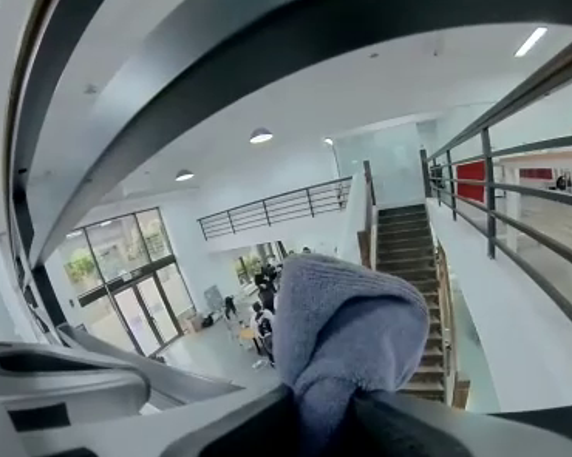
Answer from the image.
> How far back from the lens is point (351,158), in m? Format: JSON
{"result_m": 7.275}
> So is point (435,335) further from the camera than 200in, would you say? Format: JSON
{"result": false}
